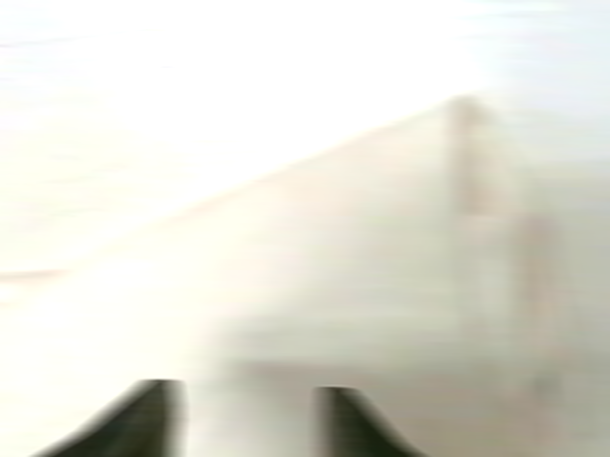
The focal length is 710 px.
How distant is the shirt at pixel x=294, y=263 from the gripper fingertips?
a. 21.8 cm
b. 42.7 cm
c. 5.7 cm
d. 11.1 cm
c
